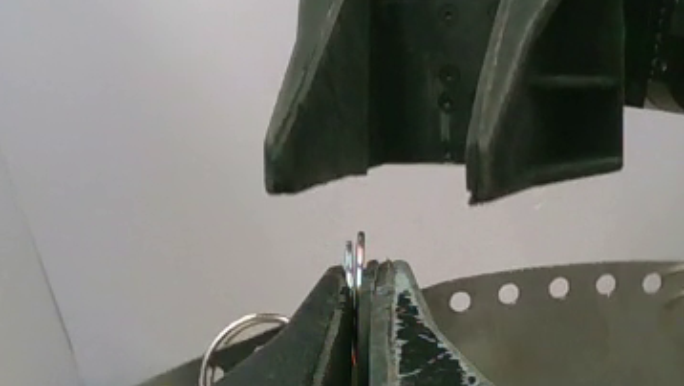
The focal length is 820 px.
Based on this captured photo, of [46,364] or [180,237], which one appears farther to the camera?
[46,364]

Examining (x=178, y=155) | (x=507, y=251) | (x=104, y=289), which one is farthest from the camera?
(x=104, y=289)

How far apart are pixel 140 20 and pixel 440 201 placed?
1.160ft

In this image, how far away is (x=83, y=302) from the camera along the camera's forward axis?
3.267 feet

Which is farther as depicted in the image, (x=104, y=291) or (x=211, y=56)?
(x=104, y=291)

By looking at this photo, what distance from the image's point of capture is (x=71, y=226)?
0.960 metres

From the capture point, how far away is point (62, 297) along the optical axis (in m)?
1.002

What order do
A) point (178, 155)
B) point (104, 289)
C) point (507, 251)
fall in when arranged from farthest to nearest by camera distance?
1. point (104, 289)
2. point (178, 155)
3. point (507, 251)

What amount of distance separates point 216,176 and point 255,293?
5.41 inches

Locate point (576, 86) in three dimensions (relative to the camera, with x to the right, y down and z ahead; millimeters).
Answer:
(60, -27, 206)

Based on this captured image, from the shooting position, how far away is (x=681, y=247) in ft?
2.491

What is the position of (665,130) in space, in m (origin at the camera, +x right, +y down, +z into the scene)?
(0.297, -0.056, 0.726)

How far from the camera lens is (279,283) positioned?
35.68 inches

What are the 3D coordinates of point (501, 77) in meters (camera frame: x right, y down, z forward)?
(0.034, -0.024, 0.169)

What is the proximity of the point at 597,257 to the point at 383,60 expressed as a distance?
23.88 inches

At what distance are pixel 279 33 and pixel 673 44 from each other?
1.774ft

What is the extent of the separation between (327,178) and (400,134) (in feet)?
0.185

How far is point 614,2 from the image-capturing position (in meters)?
0.209

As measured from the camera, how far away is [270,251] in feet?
2.935

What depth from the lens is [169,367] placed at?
99.4 centimetres

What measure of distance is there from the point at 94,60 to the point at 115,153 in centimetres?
10.3

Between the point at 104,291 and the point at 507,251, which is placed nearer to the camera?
the point at 507,251

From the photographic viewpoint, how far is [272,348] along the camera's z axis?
0.345 feet
